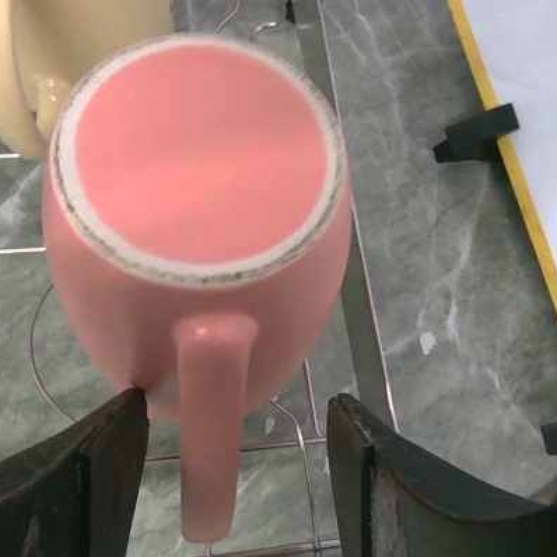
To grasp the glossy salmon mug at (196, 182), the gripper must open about 6.4 centimetres.
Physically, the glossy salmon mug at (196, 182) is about 12.5 centimetres in length.
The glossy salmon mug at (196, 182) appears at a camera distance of 10.4 centimetres.
